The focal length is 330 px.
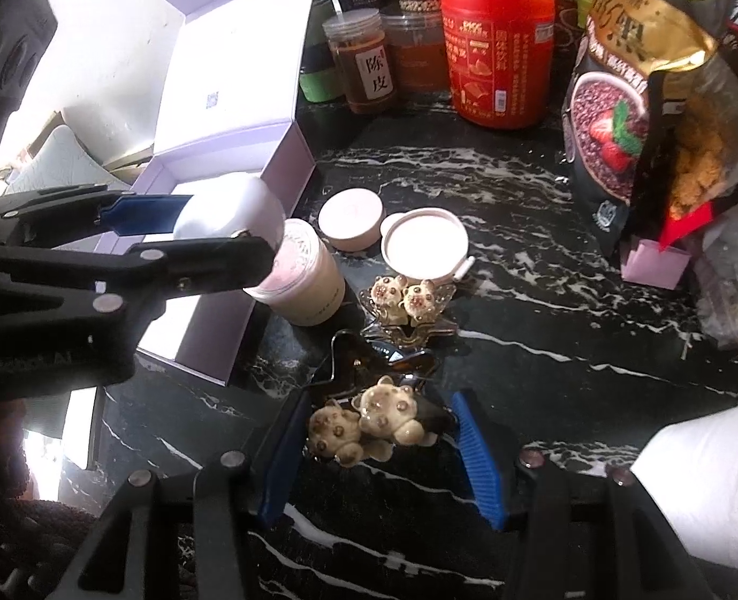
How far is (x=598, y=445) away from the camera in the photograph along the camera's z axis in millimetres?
152

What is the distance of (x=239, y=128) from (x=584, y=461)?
39.4 cm

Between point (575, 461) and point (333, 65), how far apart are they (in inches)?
17.32

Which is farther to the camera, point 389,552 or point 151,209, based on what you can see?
point 389,552

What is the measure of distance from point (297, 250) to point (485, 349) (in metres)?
0.130

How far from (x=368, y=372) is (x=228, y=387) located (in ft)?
0.525

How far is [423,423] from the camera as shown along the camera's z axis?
0.311ft

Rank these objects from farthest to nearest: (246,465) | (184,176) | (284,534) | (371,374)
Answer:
(184,176)
(284,534)
(371,374)
(246,465)

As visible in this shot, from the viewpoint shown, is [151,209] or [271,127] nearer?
[151,209]

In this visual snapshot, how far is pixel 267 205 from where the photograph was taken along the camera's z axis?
122 mm

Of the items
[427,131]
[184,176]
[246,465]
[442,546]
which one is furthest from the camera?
[184,176]

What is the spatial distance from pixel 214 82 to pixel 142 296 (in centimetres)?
33.6

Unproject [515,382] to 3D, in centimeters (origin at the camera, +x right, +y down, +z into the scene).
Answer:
(9.0, 5.1, 18.4)

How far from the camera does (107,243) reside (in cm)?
29.0

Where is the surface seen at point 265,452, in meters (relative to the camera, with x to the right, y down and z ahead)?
(-0.027, 0.039, 0.075)

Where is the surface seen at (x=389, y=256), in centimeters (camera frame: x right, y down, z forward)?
(1.4, -2.9, 22.0)

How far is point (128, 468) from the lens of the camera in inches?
8.60

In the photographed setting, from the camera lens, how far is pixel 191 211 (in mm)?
121

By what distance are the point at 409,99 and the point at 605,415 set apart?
14.17 inches

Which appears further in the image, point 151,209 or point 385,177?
point 385,177

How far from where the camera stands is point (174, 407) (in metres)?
0.233

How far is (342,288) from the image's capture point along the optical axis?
229 millimetres

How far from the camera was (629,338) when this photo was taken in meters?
0.172
